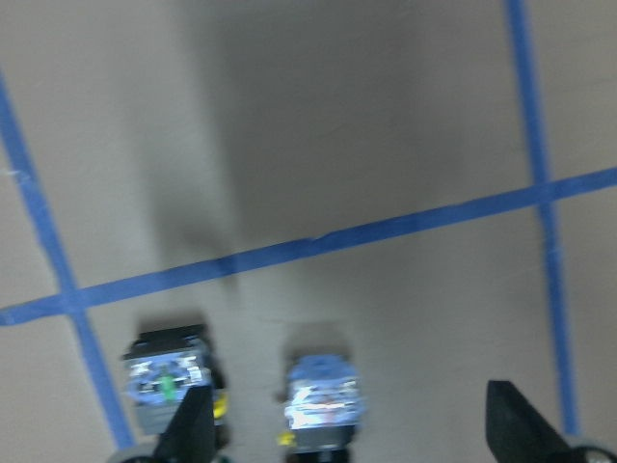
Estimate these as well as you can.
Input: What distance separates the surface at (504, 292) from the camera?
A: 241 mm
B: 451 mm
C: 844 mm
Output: A: 241 mm
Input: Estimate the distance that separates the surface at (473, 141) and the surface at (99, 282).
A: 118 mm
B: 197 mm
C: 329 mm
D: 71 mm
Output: B: 197 mm
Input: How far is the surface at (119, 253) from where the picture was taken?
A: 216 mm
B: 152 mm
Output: A: 216 mm
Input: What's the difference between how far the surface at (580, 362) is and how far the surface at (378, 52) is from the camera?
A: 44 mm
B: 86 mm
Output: A: 44 mm
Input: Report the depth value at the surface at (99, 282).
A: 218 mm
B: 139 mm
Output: A: 218 mm
